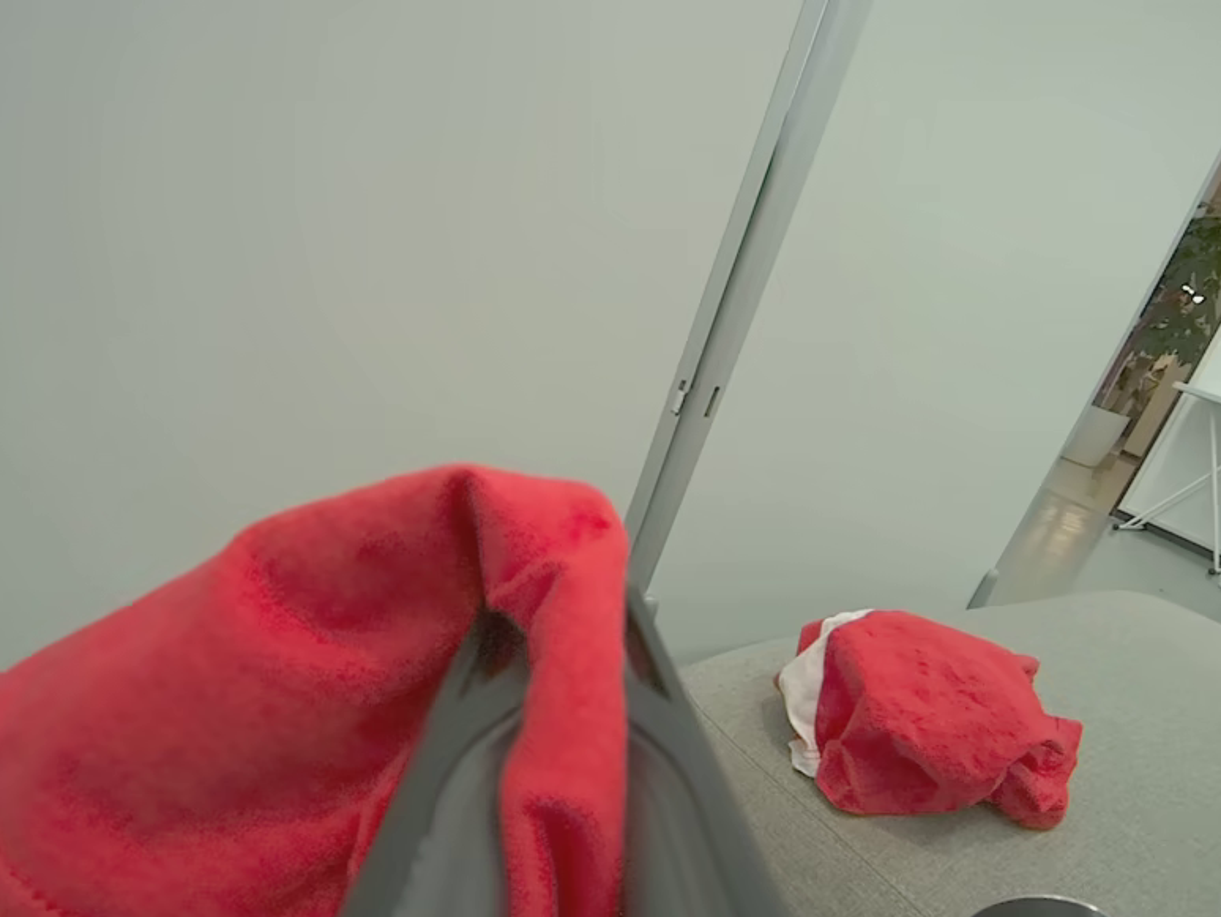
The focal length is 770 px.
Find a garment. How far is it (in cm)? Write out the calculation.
Location: (933, 739)
Edge pixels: (921, 812), (936, 623)
Apparent size = sqrt((936 - 921)^2 + (812 - 623)^2) = 190 px
Actual size ≈ 11.7 cm
Depth = focal length * actual size / apparent size = 770 * 11.7 / 190 = 47.4 cm
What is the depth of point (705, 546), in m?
0.931
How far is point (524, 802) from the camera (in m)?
0.069
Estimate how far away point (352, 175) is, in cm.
50.9
